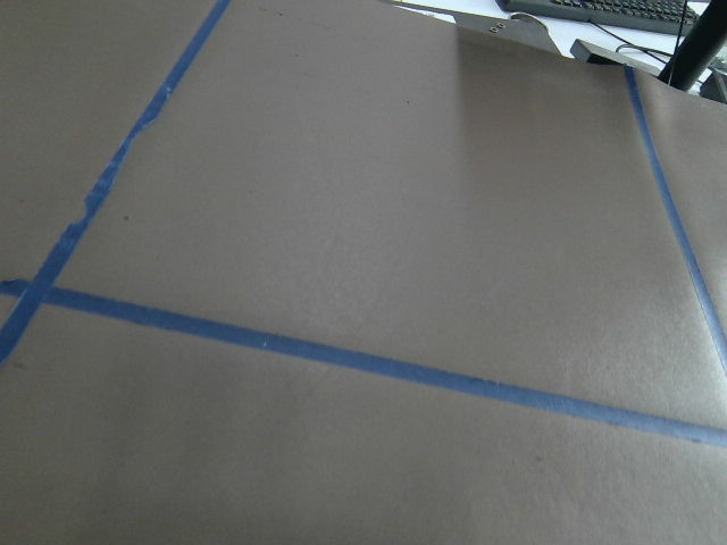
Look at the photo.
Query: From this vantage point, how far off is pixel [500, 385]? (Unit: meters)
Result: 0.288 m
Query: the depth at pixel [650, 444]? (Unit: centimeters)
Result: 28.8 cm
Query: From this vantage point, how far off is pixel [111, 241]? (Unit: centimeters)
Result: 28.5 cm
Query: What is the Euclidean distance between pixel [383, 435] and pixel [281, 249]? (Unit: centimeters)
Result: 12.2 cm
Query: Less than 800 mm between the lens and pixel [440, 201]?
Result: yes
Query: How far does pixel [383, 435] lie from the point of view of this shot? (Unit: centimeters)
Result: 25.5 cm
